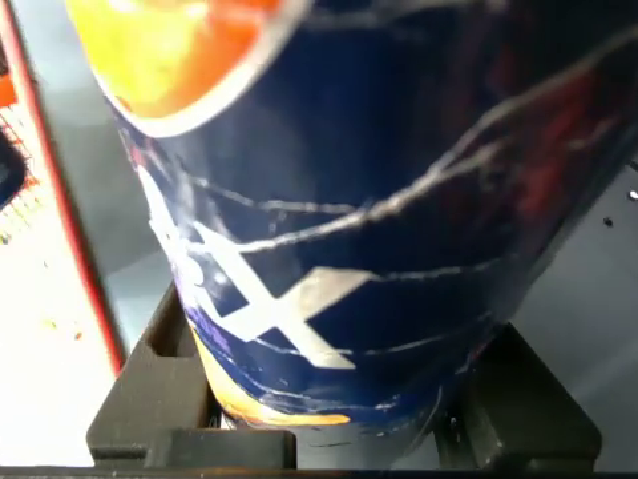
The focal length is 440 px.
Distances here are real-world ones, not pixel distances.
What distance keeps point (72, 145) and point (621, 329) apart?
0.410 m

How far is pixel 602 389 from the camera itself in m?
0.246

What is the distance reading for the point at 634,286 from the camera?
0.914 feet

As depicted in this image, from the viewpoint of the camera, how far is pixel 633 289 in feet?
0.913

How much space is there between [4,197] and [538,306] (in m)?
0.300

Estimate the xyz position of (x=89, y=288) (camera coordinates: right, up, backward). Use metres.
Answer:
(-0.148, -0.031, -0.269)

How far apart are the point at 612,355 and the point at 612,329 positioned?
17 millimetres

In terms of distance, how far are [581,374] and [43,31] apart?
0.566m

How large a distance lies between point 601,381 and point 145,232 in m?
0.293

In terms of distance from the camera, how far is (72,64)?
1.341ft

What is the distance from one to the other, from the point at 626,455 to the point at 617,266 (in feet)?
0.368

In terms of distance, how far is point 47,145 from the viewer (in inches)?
13.53

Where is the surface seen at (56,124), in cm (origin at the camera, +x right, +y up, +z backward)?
(-22.8, 10.0, -35.9)

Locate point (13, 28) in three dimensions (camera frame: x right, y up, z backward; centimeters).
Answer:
(-33.2, 23.0, -44.6)

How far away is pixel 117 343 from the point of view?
0.248 metres

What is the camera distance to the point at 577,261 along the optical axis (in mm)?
289

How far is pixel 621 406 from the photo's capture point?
0.241 metres

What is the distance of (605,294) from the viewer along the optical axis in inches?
10.89
